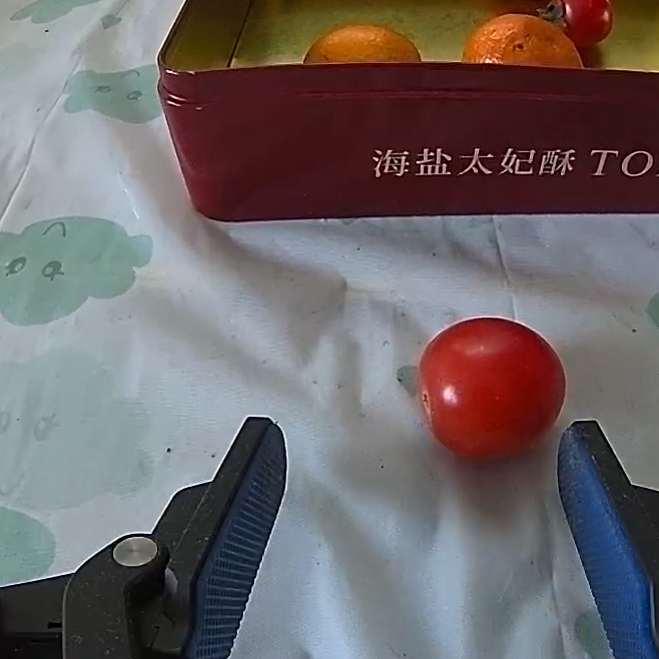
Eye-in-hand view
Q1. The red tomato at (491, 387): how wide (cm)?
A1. 3.1 cm

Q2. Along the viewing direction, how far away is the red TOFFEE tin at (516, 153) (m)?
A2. 0.167 m

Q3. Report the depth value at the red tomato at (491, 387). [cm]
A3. 12.1 cm

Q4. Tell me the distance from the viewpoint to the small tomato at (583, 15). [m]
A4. 0.236 m

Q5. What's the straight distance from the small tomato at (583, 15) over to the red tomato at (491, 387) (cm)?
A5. 18.2 cm

